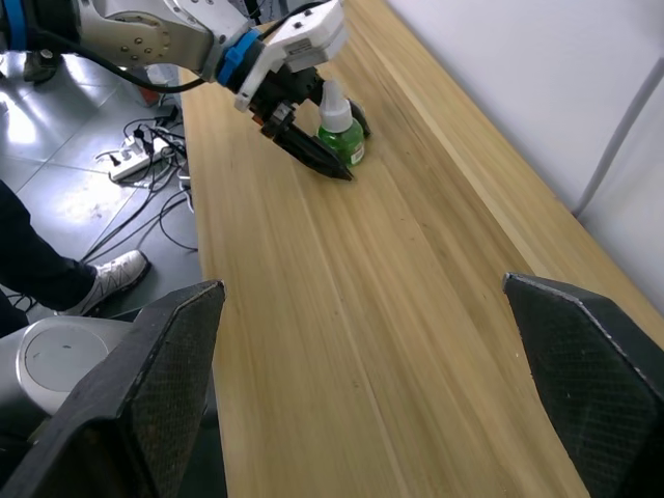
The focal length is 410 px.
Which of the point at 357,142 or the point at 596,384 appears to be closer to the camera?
the point at 596,384

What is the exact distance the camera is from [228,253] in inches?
13.30

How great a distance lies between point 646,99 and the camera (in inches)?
9.34

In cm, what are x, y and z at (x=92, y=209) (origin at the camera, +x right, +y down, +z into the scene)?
(-81.3, -13.0, 136.8)

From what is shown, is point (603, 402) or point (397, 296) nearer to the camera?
point (603, 402)

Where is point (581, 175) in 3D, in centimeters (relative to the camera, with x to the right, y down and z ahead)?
(19.2, -5.5, 31.1)

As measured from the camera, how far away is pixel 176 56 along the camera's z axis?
31.1cm

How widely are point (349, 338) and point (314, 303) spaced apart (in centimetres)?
3.8

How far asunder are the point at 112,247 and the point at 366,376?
1226mm

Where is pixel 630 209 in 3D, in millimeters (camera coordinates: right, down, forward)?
(205, -26, 278)

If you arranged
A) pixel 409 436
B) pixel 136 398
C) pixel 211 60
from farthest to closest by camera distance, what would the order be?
pixel 211 60, pixel 409 436, pixel 136 398

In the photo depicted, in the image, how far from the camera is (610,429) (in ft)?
0.214

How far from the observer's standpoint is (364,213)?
347 millimetres

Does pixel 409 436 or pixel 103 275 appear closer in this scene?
pixel 409 436

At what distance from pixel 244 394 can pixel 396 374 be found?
10.2 centimetres

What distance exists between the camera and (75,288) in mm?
1024

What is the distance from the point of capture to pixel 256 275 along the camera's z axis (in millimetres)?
323

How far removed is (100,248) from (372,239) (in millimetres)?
1209

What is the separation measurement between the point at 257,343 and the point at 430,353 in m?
0.119

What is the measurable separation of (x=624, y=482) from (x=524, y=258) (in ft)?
0.858

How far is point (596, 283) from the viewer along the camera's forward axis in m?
0.284

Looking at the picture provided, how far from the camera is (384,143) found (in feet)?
1.290

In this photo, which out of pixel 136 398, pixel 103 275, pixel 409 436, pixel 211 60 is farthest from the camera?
pixel 103 275
